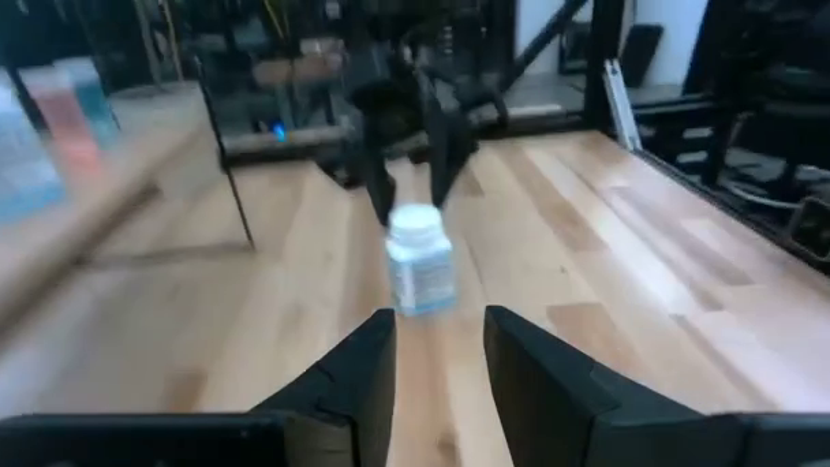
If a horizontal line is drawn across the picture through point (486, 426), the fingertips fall above it.
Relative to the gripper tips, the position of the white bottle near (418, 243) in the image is higher.
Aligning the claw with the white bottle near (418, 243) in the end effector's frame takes 0.2 in right and 2.1 in down.
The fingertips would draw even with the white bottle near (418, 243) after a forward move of 8.7 in.
